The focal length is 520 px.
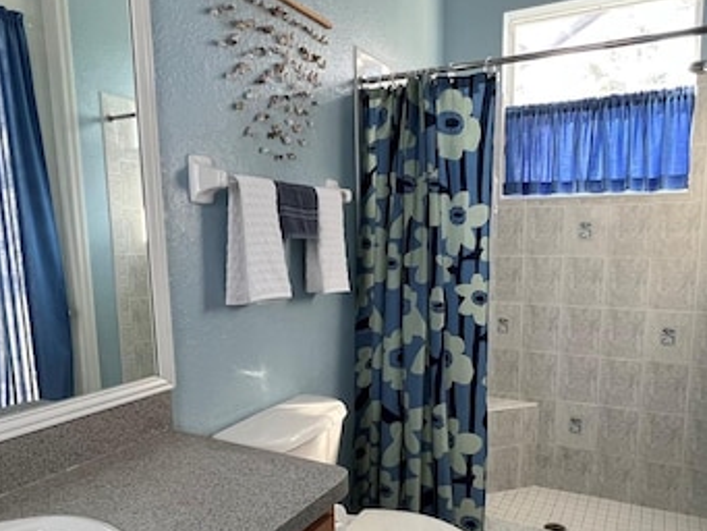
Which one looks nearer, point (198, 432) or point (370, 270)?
point (198, 432)

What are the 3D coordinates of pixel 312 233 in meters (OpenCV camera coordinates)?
(-0.12, -0.09, 1.68)

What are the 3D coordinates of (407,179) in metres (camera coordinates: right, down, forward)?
(0.21, -0.30, 1.92)

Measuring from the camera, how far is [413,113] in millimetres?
1902

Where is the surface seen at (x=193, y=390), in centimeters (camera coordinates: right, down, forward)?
(-41, 34, 138)

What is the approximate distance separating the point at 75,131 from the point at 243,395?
2.59ft

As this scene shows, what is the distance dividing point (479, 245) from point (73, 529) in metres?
1.42

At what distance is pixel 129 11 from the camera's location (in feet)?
4.13

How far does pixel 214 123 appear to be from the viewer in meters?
1.45

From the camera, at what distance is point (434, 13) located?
2650 millimetres

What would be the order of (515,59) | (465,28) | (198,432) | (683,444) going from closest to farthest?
(198,432)
(515,59)
(683,444)
(465,28)

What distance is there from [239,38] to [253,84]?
0.12 meters

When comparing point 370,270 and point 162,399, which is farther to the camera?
point 370,270

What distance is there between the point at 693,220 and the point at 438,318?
1.27 meters

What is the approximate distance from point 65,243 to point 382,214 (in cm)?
111

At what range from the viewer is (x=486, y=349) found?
1.81 metres

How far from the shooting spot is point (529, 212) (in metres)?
2.53

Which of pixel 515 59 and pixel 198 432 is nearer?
pixel 198 432

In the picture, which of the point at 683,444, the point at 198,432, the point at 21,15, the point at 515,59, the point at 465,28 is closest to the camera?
the point at 21,15

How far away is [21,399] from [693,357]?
2414 mm

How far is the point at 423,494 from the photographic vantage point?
6.25 feet

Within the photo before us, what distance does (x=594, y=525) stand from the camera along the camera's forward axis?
2.09m

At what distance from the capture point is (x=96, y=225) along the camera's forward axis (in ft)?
3.87
